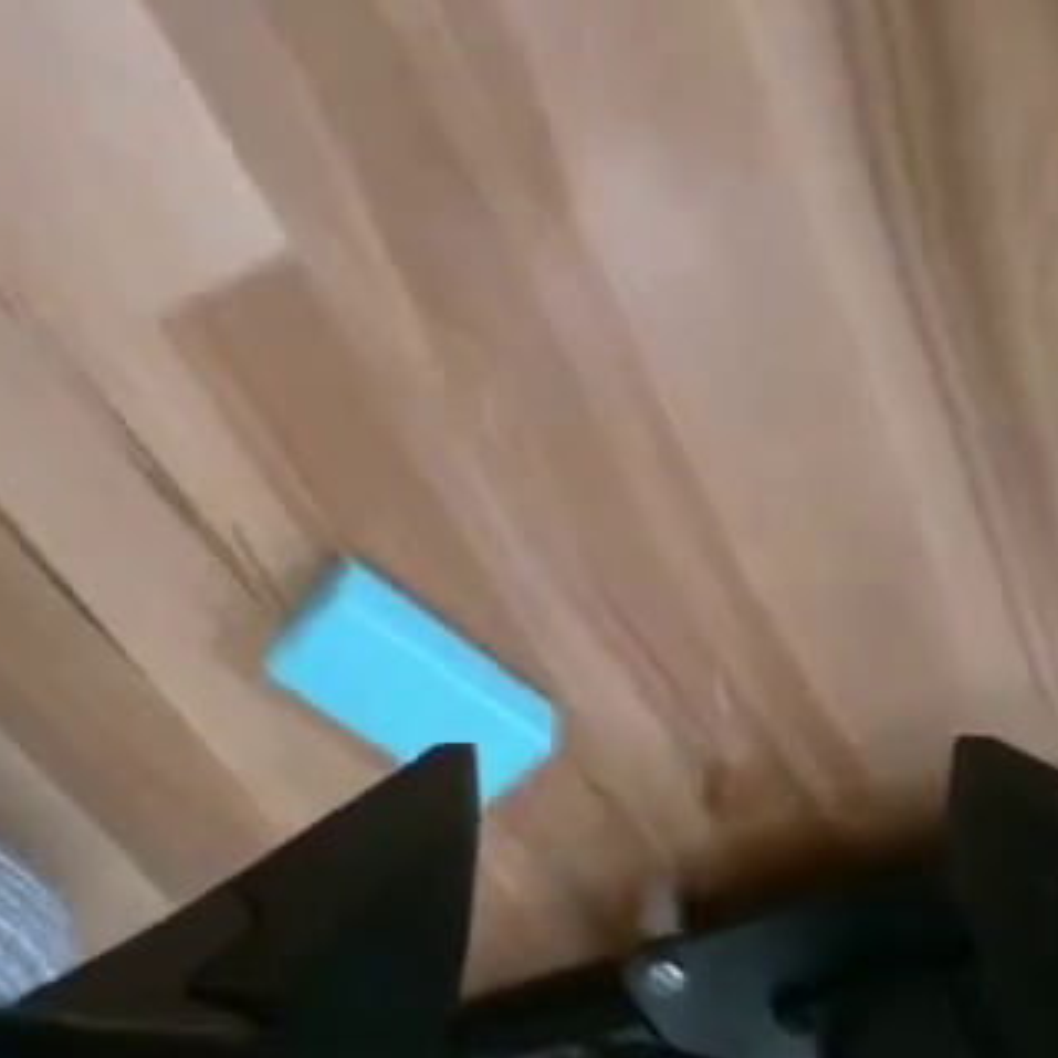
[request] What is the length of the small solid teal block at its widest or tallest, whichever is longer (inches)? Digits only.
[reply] 2.5
